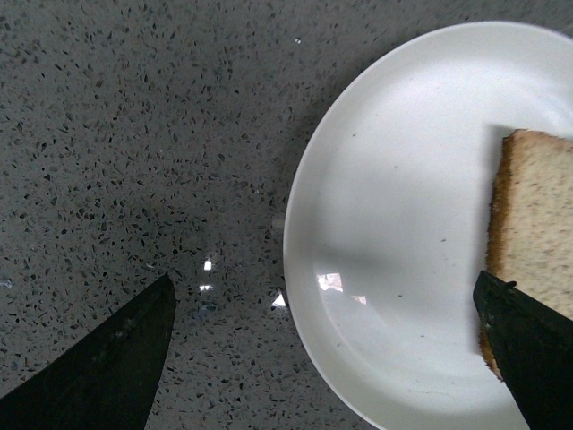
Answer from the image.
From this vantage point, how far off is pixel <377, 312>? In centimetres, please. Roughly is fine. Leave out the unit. 16
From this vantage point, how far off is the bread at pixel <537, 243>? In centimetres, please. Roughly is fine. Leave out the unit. 15
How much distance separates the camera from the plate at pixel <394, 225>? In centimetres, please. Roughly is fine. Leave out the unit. 16
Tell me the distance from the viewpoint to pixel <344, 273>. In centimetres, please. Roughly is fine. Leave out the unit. 16
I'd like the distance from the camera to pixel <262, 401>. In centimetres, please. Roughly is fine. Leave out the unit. 16
